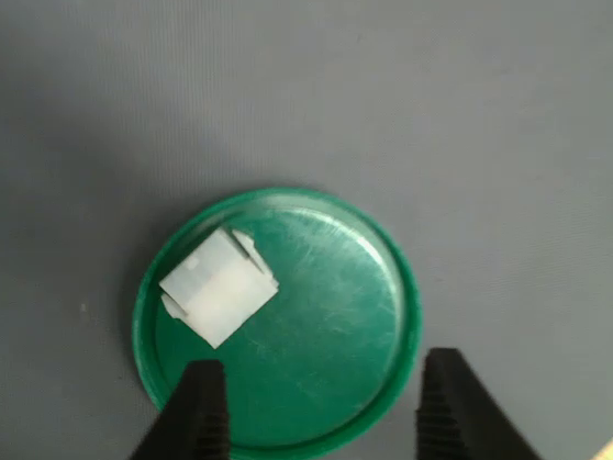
**Checking: how far is the white terminal located at 219,287 from my camera right now?**
18.7 cm

**Checking: how far is pixel 309,245 from my camera right now?**
19.8 cm

**Checking: how far is the green lid located at 344,321 from my camera right now?**
20.5 cm

**Checking: how far is pixel 38,329 from my camera right now?**
19.8 cm

**Checking: how far is pixel 42,14 from my camera right now?**
17.6 cm

**Checking: how far is pixel 575,244 from my camera right now?**
21.0 cm

**From where this photo was taken, how far away is pixel 515,76?**
19.5 cm

**What distance is pixel 506,365 from the camera at?**
21.8 cm

